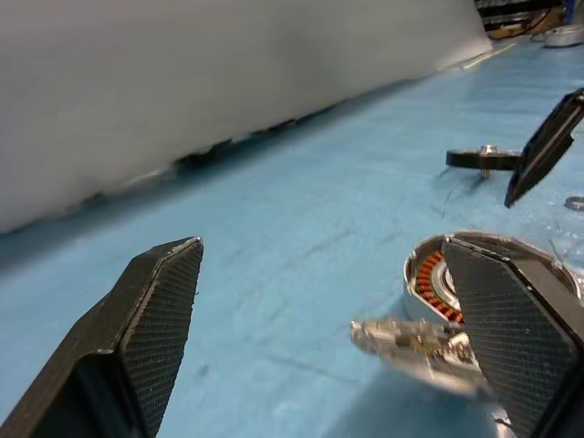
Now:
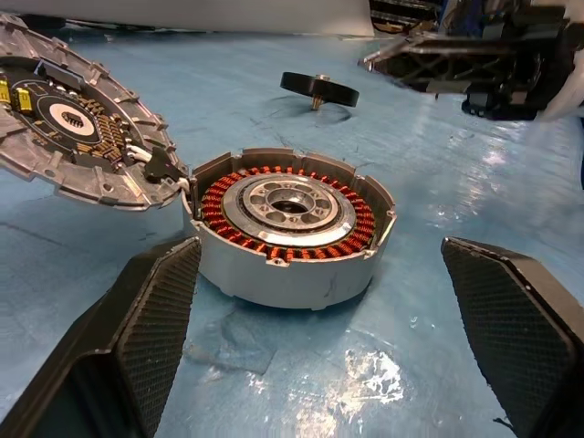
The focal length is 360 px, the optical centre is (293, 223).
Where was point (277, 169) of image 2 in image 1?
hidden
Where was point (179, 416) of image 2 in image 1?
out of view
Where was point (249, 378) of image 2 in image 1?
out of view
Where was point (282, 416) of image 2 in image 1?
out of view
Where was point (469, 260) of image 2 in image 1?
on the gripper
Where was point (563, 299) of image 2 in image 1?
on the gripper
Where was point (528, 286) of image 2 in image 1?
on the gripper
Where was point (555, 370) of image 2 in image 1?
on the gripper
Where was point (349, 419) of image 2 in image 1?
out of view
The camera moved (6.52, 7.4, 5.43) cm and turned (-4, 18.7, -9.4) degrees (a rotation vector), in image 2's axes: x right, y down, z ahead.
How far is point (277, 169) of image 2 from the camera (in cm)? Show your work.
Match in image 1: hidden, so can't triangulate
Depth by eye ≈ 19.6 cm
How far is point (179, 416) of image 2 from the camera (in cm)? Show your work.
Match in image 1: out of view, so can't triangulate
Depth by eye ≈ 11.5 cm
